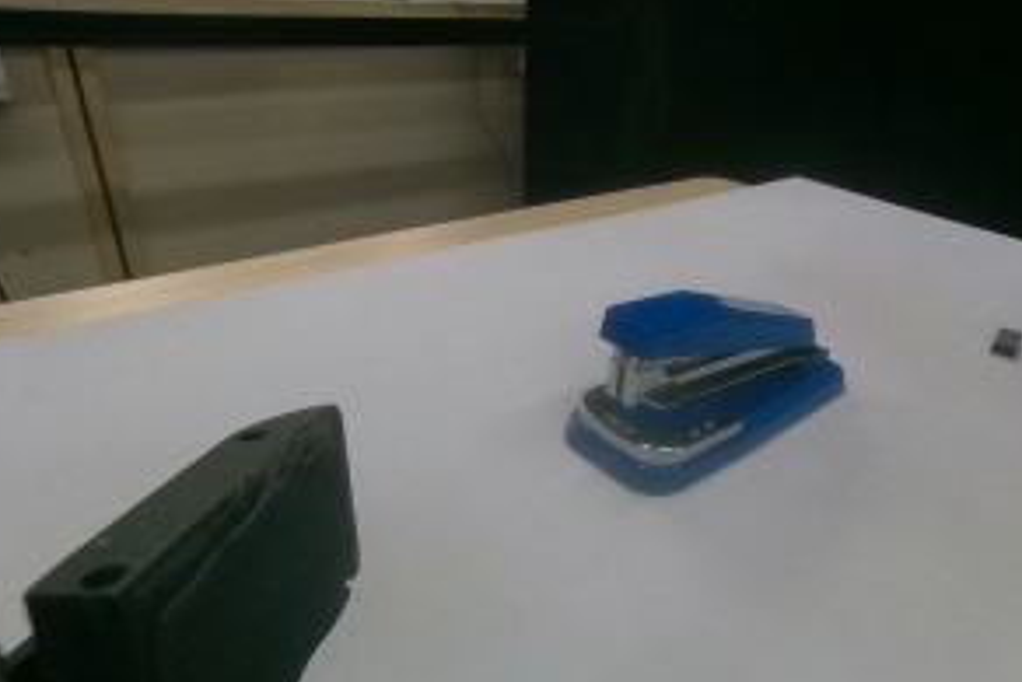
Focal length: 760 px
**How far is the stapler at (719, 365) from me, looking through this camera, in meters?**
0.31 m

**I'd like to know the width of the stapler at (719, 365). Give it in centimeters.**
7 cm

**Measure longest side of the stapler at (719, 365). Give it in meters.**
0.11 m

